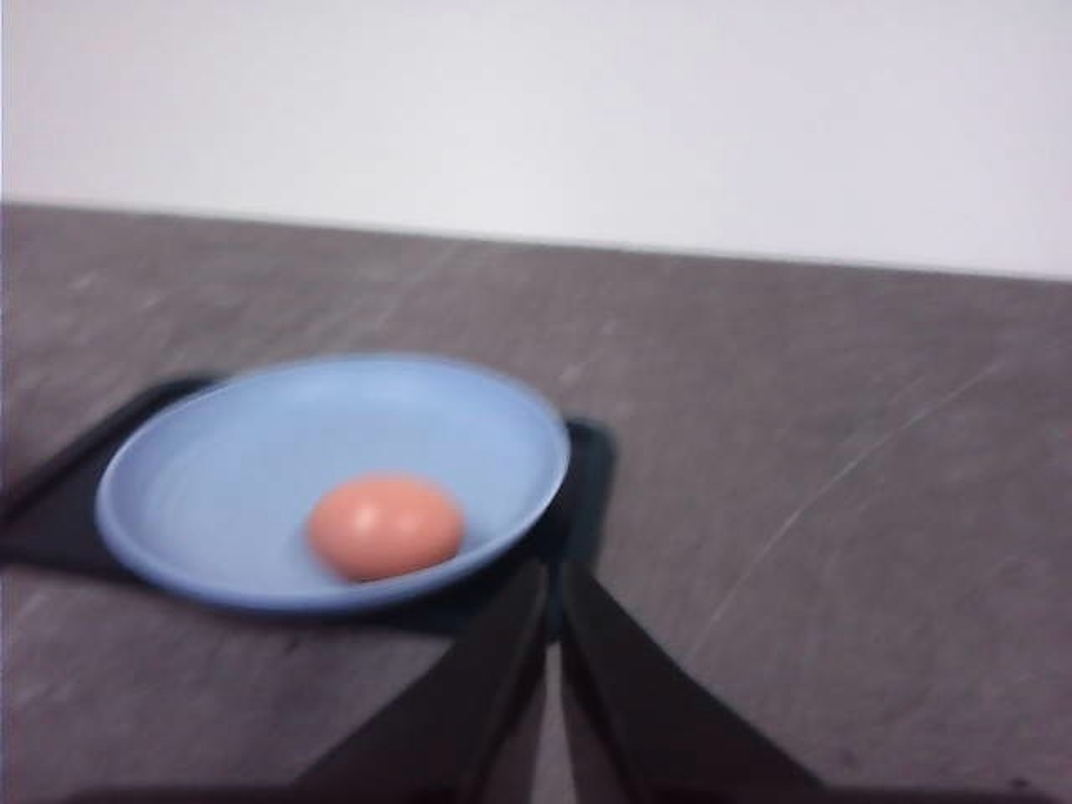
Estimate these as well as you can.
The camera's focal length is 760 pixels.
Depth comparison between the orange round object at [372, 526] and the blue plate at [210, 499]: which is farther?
the blue plate
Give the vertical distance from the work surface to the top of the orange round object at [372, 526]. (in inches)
1.8 inches
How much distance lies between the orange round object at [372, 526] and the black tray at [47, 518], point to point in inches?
6.6 inches
